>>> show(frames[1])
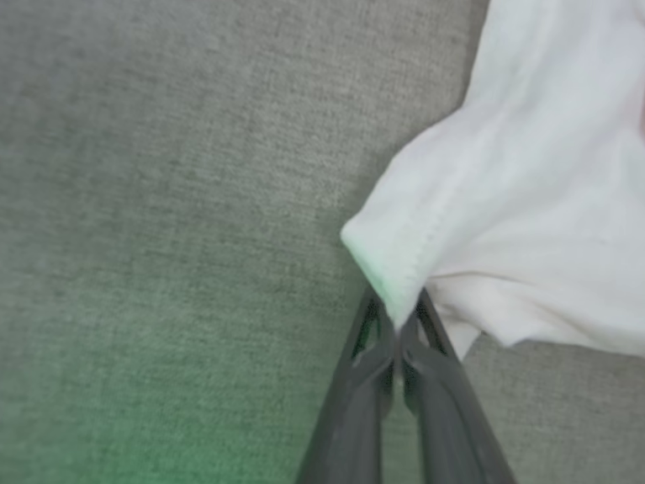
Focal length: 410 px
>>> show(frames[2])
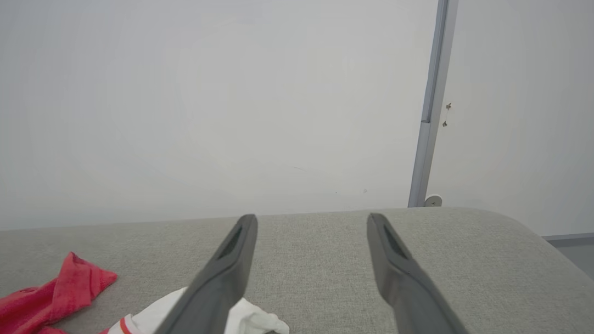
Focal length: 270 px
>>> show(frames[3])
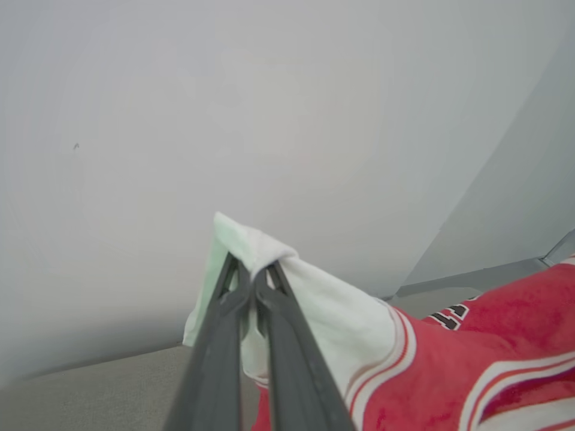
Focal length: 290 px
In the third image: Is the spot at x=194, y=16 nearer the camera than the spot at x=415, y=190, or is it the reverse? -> spot at x=194, y=16
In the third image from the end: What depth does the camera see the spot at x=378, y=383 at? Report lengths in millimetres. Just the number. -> 71
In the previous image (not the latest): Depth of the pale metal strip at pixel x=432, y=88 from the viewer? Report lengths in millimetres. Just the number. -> 575
